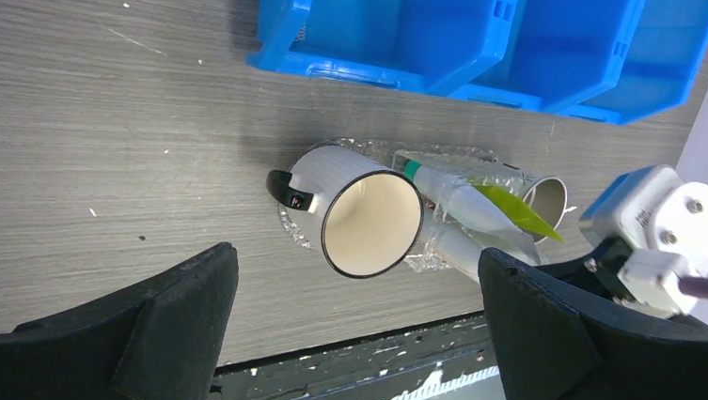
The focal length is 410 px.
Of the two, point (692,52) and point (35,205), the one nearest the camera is point (35,205).
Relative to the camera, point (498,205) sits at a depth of 35.3 centimeters.
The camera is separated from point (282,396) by 45.6 centimeters.
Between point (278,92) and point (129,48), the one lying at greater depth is point (278,92).
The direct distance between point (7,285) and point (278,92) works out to 24.6 centimeters.
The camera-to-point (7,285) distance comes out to 29.7 centimeters.
